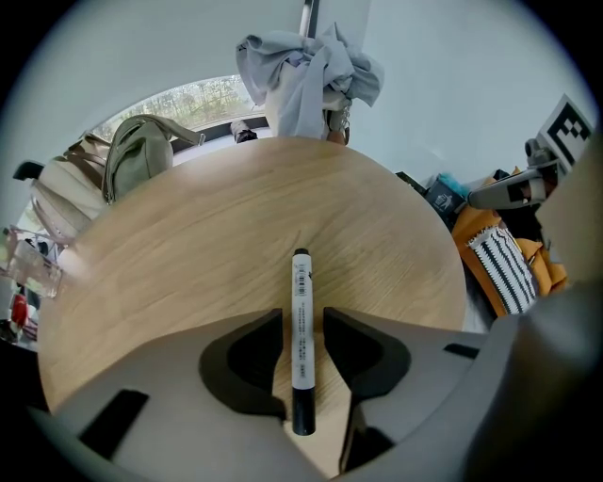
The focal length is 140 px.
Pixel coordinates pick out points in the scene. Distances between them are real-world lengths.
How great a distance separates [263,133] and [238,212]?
52.2 centimetres

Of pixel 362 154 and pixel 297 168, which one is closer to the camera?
pixel 297 168

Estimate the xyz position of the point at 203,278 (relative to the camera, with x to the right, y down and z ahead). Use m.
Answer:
(-0.089, 0.034, 0.113)

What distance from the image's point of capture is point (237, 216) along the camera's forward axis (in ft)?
0.507

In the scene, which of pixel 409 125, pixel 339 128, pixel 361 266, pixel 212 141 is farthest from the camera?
pixel 409 125

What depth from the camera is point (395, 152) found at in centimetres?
76.5

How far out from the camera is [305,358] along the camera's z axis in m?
0.078

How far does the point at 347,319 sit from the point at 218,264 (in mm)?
118

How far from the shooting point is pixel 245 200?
6.67 inches

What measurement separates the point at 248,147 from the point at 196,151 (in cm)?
30.5

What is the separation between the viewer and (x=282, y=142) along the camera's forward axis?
10.93 inches

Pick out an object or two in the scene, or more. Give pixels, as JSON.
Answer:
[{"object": "black cap", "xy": [303, 412]}]

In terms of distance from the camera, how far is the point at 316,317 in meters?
0.105

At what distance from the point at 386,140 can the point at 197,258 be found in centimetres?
96.1

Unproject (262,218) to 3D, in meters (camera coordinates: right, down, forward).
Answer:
(-0.044, -0.025, 0.155)

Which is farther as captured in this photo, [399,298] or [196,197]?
[196,197]

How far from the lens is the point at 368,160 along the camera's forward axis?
267mm

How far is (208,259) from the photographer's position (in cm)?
12.3
